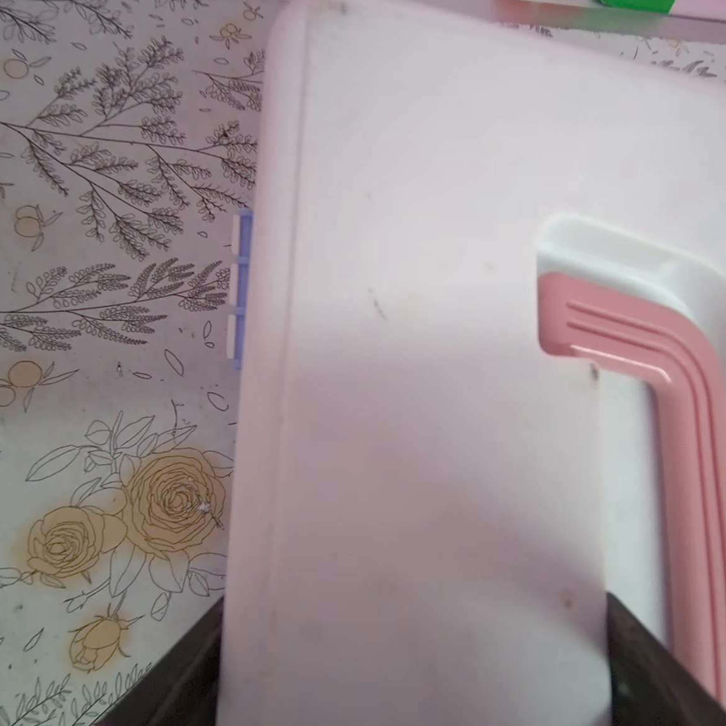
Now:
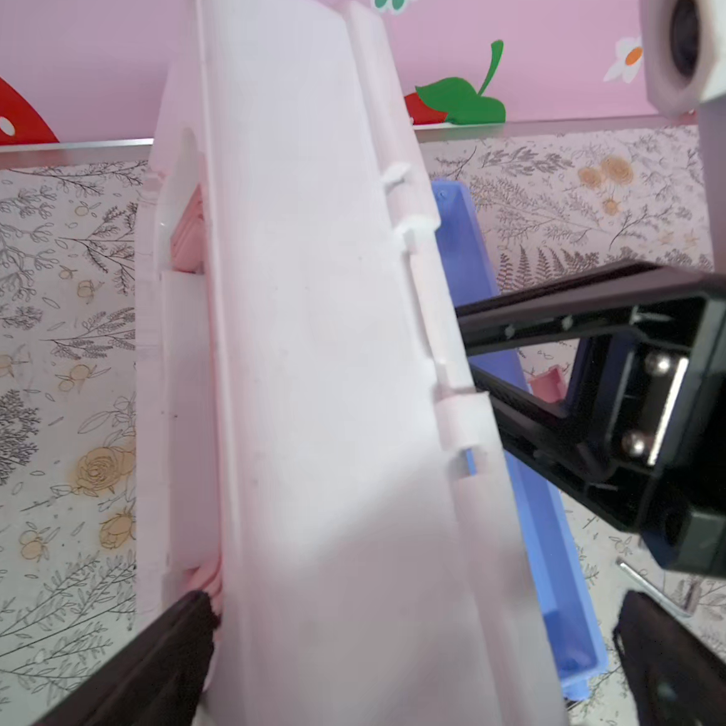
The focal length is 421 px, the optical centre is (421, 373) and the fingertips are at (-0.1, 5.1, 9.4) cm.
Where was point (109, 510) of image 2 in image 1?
[83, 610]
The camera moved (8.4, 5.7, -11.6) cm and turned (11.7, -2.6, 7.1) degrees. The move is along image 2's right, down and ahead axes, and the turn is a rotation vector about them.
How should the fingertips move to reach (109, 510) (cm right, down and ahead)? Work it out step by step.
In image 1: (83, 610)
Lens distortion: small
Corrected for the turn = (83, 610) rotated by (-11.7, 2.6, -7.1) degrees = (103, 775)
Shift in y = 775 - 510 = 265 px
Pixels from centre = 775 - 373 = 402 px
Depth = (focal length · move down - pixels from centre · move ahead) / shift = (421 · 5.7 - 402 · (-11.6)) / 265 = (2399.7 - (-4663.2)) / 265 = 7062.9 / 265 = 26.7 cm
Right of the camera ≈ -19.8 cm
Down from the camera ≈ 8.0 cm
From the fingertips = (right, down, depth) - fingertips = (-19.8, 8.0, 26.7) - (-0.1, 5.1, 9.4) = (-19.7, 2.9, 17.3) cm
Between the fingers? no
